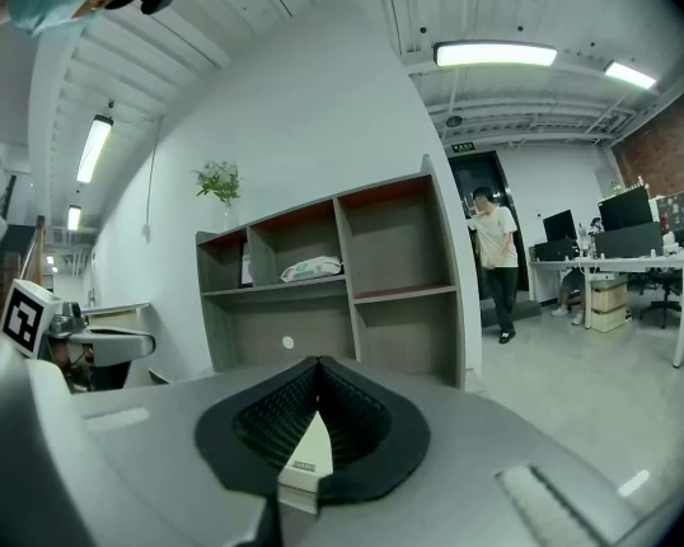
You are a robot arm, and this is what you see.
Between point (178, 262) and point (362, 419), the more distant from the lens is point (178, 262).
Point (392, 153) sits 570 millimetres from the camera.
Looking through the camera, point (396, 204) is about 570 millimetres away.
Weighing point (380, 239) against point (165, 200) for camera distance, the nearer is point (380, 239).
Relative to the camera, point (459, 234) sits at a depth of 525 millimetres.
